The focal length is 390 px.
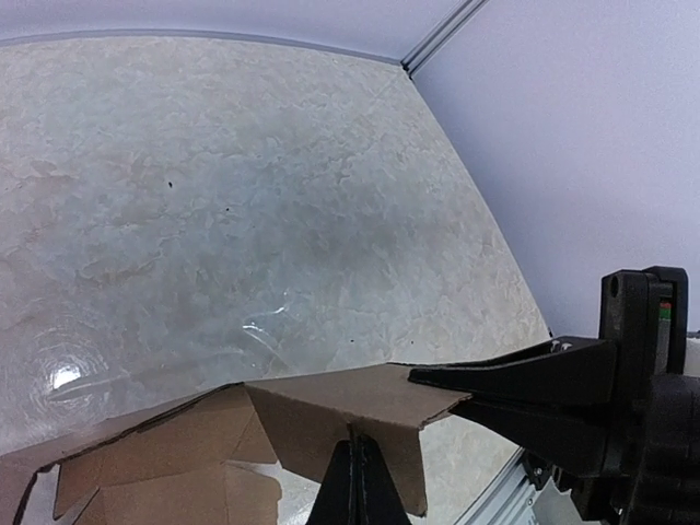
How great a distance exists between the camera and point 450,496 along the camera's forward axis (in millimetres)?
375

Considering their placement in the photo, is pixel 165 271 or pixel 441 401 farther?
pixel 165 271

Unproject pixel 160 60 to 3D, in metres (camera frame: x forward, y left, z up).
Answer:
(0.397, 0.239, 0.253)

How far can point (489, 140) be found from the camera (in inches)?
28.48

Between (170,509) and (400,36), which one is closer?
(170,509)

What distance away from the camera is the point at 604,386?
0.106 meters

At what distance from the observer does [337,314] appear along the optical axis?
1.305ft

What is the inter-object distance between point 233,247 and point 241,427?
168mm

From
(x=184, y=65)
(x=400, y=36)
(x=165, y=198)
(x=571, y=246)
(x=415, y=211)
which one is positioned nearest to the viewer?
(x=165, y=198)

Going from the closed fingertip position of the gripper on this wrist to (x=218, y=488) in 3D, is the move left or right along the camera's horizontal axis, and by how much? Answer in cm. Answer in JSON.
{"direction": "left", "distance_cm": 10.9}

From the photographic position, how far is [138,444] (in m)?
0.248

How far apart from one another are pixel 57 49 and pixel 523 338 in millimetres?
778

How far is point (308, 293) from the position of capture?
0.390 meters

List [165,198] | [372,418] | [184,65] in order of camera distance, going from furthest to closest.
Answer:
[184,65] → [165,198] → [372,418]

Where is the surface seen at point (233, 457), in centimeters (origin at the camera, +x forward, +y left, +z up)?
(28.1, 9.7, -16.0)

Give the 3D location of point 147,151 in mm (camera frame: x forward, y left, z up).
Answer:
(345, 208, 114)

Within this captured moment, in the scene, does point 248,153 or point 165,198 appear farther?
point 248,153

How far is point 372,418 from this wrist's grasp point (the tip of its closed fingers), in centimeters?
1.1

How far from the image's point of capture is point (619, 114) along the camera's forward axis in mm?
514

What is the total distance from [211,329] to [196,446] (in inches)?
4.01

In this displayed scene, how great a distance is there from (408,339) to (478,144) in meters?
0.493

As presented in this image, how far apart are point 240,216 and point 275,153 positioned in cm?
10.4

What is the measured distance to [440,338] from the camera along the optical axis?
0.467 metres

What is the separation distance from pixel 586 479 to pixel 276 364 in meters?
0.274

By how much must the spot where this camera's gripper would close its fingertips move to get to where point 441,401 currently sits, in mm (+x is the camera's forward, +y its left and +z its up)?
(25, -28, 5)

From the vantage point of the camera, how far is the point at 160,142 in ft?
1.173

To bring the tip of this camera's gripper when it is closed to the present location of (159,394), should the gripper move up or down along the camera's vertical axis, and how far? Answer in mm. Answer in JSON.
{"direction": "down", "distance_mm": 53}
